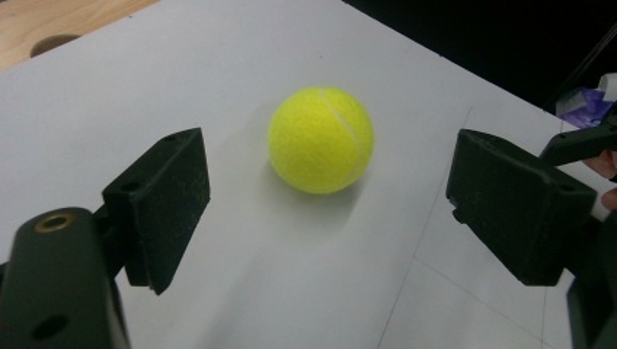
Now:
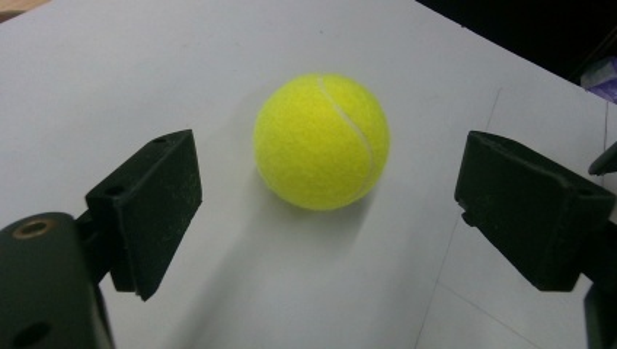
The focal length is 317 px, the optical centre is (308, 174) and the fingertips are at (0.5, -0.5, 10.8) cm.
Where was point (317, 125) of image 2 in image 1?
[318, 122]
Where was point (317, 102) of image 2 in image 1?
[319, 106]
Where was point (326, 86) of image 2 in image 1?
[325, 95]
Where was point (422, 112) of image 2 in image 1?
[405, 124]
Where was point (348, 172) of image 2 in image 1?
[341, 159]
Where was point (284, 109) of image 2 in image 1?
[294, 111]
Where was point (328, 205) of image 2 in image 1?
[325, 188]
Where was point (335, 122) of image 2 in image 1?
[332, 121]
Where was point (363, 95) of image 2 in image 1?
[353, 102]
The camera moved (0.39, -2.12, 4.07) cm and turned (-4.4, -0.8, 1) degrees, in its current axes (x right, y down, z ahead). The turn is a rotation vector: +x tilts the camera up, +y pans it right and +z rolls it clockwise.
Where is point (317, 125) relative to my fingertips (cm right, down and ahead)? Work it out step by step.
In image 1: (318, 122)
Lens distortion: small
With the camera's turn undone = (318, 122) rotated by (4.4, 0.8, -1) degrees = (321, 96)
Shift in y = 96 - 125 = -29 px
Pixels from centre = 96 - 174 = -78 px
Depth = (focal length * move down - pixels from centre * move ahead) / shift = (317 * (-2.12) - (-78) * 4.07) / (-29) = (-672.04 - (-317.46)) / (-29) = -354.58 / (-29) = 12.2 cm
Right of the camera = (x - centre x) * depth / focal length = (317 - 308) * 12.2 / 317 = 0.3 cm
Down from the camera = (y - centre y) * depth / focal length = (125 - 174) * 12.2 / 317 = -1.9 cm
Offset = (right, down, depth) - fingertips = (0.3, -1.9, 12.2) - (0.5, -0.5, 10.8) = (-0.2, -1.4, 1.4) cm
Between the fingers? no
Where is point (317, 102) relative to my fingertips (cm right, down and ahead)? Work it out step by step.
In image 1: (319, 106)
Lens distortion: small
With the camera's turn undone = (319, 106) rotated by (4.4, 0.8, -1) degrees = (322, 80)
Shift in y = 80 - 102 = -22 px
Pixels from centre = 80 - 174 = -94 px
Depth = (focal length * move down - pixels from centre * move ahead) / shift = (317 * (-2.12) - (-94) * 4.07) / (-22) = (-672.04 - (-382.58)) / (-22) = -289.46 / (-22) = 13.2 cm
Right of the camera = (x - centre x) * depth / focal length = (317 - 308) * 13.2 / 317 = 0.4 cm
Down from the camera = (y - centre y) * depth / focal length = (102 - 174) * 13.2 / 317 = -3.0 cm
Offset = (right, down, depth) - fingertips = (0.4, -3.0, 13.2) - (0.5, -0.5, 10.8) = (-0.1, -2.5, 2.4) cm
Between the fingers? no
